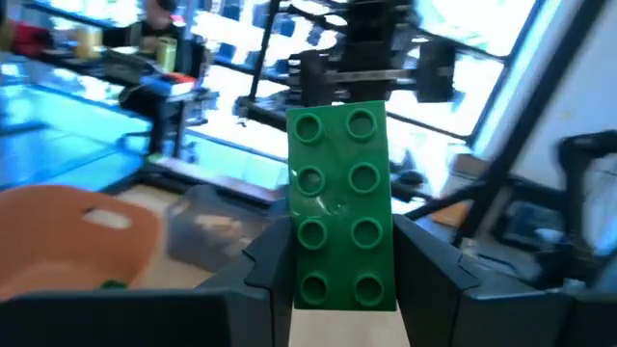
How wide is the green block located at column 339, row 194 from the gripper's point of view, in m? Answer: 0.031
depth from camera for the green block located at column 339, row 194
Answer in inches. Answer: 3.8
